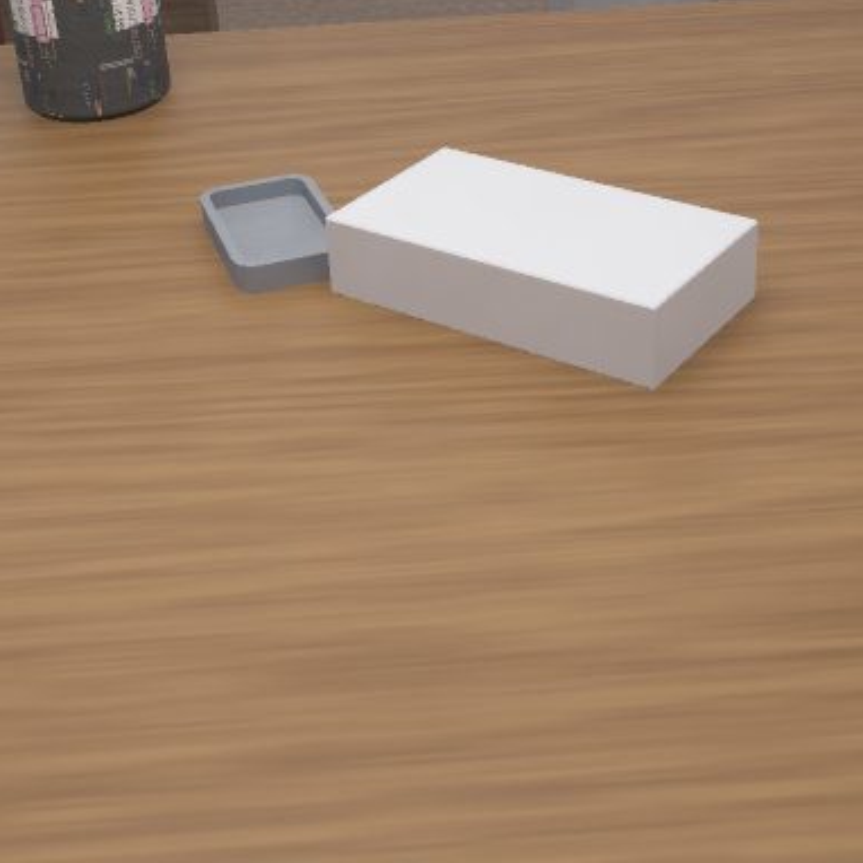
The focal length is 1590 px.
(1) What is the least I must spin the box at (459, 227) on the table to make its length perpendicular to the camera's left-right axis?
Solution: 52 degrees
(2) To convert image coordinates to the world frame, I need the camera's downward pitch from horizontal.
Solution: 33 degrees
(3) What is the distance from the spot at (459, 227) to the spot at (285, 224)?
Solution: 11cm
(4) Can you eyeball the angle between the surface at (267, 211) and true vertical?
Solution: 89 degrees
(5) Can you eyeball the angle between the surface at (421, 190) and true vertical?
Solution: 90 degrees
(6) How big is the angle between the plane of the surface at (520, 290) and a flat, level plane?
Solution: 90 degrees
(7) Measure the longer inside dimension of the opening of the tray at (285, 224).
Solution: 7cm
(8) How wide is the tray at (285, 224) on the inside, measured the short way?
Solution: 4cm
